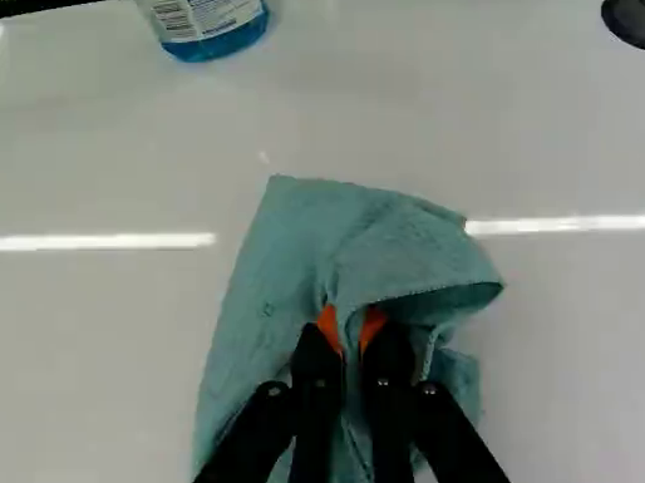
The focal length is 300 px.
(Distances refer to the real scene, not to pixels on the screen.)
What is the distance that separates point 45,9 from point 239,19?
274mm

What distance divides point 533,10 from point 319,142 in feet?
0.89

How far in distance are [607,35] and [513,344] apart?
331 mm

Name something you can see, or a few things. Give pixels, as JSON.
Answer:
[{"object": "towel", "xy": [388, 246]}]

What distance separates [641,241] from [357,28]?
0.32 meters

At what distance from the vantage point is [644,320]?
18.6 cm

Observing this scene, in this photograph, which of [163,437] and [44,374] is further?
[44,374]

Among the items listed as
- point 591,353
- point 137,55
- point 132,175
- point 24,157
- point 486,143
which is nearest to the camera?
point 591,353

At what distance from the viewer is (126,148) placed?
293 mm

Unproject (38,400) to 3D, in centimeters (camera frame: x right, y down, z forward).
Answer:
(-19.9, 11.2, 21.6)

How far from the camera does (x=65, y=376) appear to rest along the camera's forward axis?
0.724ft

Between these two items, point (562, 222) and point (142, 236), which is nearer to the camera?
point (562, 222)

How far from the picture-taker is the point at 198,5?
0.28m

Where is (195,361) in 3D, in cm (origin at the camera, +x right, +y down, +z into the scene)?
(-8.9, 8.5, 21.4)

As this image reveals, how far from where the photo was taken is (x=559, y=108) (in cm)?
25.8

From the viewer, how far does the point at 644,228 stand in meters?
0.21

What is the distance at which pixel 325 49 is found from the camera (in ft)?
1.02

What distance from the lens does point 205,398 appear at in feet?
0.56
